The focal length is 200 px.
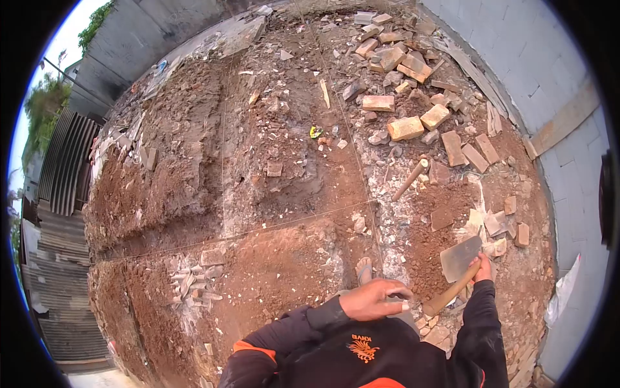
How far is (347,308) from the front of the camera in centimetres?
30.2

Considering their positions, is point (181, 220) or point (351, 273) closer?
point (351, 273)

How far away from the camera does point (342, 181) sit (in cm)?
145.1

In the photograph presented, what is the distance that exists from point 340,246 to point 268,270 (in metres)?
0.466

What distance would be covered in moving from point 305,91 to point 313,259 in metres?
1.459

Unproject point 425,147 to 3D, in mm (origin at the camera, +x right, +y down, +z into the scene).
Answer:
(729, -333, 1104)

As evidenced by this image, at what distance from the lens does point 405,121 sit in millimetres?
1077

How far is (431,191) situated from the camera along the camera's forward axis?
1.007 metres

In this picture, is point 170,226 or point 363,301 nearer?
point 363,301

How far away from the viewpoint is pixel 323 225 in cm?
120.6

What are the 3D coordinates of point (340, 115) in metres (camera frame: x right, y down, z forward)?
(0.229, -0.691, 1.521)

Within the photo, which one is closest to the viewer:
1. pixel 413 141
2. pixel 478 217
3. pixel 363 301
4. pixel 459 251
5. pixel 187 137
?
pixel 363 301

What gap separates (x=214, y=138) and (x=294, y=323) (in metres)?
1.936

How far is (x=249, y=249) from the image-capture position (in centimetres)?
121.2

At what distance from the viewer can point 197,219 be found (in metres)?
1.652

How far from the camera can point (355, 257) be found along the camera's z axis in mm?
1311

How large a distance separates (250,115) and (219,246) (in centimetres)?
103.1

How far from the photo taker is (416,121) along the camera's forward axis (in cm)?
104.8

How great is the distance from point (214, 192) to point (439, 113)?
192.1 cm

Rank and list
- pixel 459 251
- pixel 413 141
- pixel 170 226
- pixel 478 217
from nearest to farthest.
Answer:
pixel 459 251 → pixel 478 217 → pixel 413 141 → pixel 170 226

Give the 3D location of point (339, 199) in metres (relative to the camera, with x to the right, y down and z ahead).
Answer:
(0.195, 0.002, 1.428)

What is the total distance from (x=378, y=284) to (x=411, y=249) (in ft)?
2.819

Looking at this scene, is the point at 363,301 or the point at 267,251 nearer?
the point at 363,301
